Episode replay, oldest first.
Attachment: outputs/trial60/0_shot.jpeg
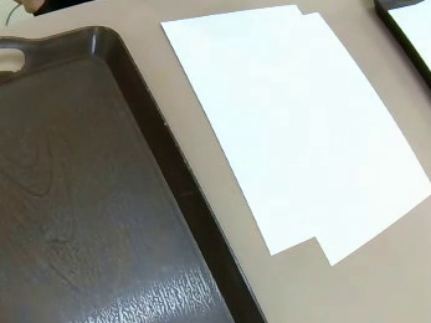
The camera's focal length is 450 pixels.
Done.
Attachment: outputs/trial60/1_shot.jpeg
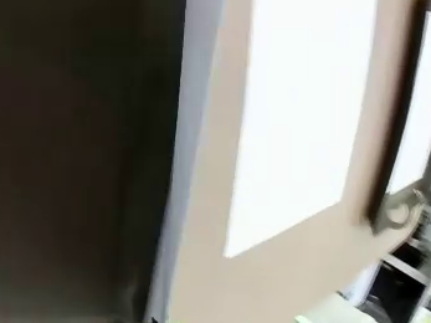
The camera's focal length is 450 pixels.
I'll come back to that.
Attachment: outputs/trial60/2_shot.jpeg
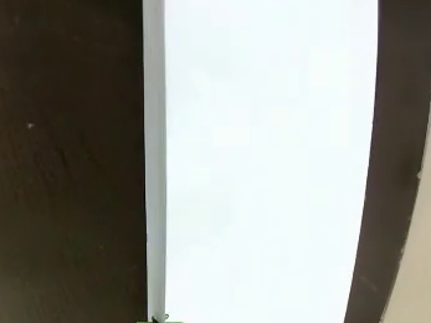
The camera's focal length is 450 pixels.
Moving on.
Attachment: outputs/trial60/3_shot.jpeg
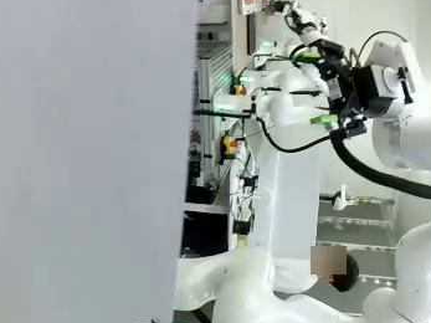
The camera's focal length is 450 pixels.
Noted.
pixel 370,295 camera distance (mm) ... 932
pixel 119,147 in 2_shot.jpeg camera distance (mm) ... 185
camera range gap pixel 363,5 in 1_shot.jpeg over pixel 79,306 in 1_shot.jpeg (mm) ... 141
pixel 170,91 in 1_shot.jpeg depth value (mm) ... 274
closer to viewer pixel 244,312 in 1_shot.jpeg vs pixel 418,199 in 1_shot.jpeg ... pixel 244,312 in 1_shot.jpeg
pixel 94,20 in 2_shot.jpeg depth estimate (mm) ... 165
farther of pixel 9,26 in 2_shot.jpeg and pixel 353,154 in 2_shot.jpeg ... pixel 353,154 in 2_shot.jpeg
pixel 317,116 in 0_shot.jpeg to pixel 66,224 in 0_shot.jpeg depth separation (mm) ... 151
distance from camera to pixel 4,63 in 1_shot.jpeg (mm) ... 210
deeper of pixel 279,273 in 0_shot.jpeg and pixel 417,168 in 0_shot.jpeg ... pixel 417,168 in 0_shot.jpeg
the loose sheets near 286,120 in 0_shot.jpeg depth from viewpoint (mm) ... 519
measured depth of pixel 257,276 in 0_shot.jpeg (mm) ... 431
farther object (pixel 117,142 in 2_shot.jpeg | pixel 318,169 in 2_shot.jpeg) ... pixel 318,169 in 2_shot.jpeg
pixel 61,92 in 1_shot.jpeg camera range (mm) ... 241
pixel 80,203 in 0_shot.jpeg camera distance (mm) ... 399
